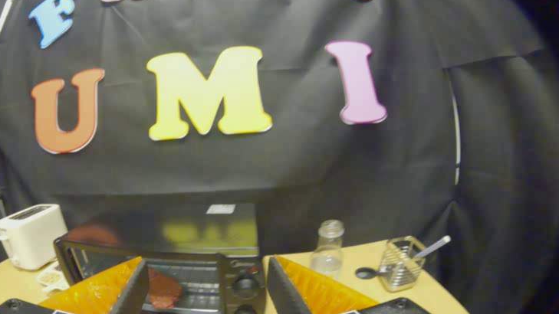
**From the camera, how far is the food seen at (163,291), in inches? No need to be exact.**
14 inches

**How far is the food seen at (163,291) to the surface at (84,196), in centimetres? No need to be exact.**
48 centimetres

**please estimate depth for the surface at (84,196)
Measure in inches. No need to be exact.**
23 inches

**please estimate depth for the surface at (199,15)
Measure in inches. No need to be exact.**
27 inches

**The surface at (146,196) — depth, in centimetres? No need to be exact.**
64 centimetres

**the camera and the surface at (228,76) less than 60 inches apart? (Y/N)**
Y

